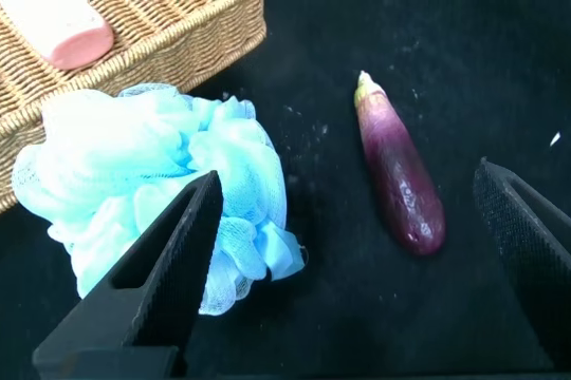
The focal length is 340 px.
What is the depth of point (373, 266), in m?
0.26
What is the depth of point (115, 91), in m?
0.24
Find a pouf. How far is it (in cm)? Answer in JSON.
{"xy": [157, 195], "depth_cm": 15.5}
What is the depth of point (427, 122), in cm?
31.6
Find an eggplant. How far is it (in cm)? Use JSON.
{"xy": [400, 181], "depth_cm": 25.5}
